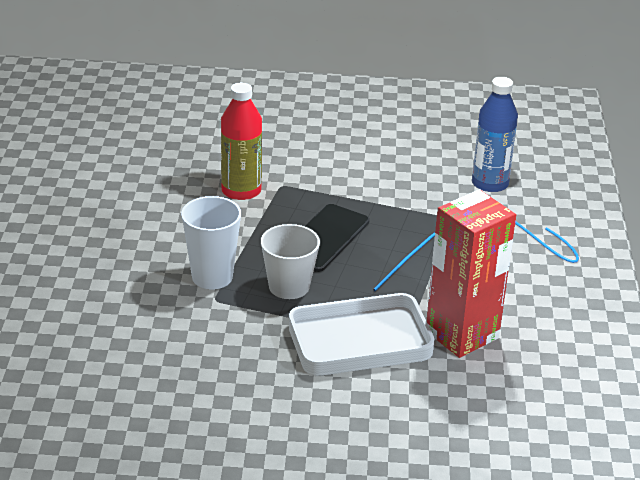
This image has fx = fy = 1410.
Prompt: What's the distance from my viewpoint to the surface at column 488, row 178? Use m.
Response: 2.15 metres

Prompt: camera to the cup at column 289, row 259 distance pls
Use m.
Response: 1.87 metres

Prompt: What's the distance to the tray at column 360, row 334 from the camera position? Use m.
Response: 1.87 metres

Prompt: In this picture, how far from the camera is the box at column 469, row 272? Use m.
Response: 1.76 metres

